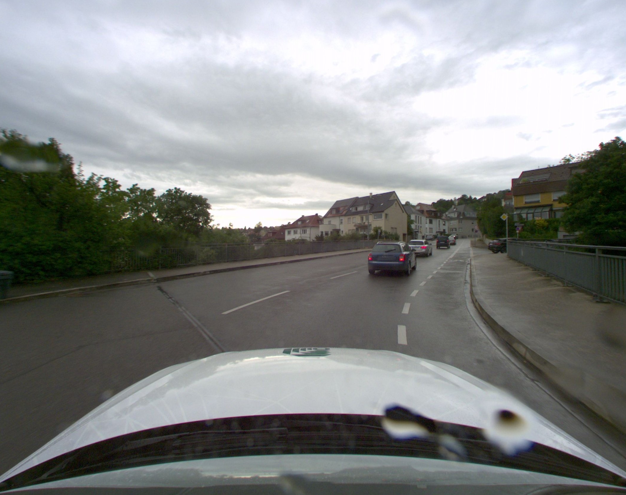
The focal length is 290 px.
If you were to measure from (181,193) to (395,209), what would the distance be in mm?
44808

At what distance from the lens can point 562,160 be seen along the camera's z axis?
5317 cm

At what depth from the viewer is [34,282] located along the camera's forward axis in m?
9.36

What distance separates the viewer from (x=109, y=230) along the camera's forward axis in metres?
11.7

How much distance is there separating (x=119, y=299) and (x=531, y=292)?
1055 centimetres

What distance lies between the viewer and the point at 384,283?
10.1m

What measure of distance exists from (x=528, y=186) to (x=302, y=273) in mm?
46562

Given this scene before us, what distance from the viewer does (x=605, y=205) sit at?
20454 mm

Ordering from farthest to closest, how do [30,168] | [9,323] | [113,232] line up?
[113,232] > [30,168] > [9,323]

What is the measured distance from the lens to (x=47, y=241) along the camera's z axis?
995 cm

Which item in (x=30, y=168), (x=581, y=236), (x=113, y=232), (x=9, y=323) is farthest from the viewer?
(x=581, y=236)

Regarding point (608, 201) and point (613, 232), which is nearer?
point (608, 201)

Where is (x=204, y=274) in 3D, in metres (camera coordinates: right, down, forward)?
(-5.10, 1.23, 13.21)

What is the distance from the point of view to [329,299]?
24.7 feet

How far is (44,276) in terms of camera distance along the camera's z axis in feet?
33.1

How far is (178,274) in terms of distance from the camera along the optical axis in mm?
12211

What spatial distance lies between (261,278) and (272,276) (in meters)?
0.64

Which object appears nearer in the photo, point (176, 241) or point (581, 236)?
point (176, 241)

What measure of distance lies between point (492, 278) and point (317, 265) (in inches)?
371

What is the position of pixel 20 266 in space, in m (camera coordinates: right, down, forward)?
(-9.77, 0.63, 9.26)

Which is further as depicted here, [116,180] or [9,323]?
[116,180]

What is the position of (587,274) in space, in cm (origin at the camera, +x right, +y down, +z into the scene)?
(652, 63, 716)

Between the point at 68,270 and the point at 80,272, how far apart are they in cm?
41
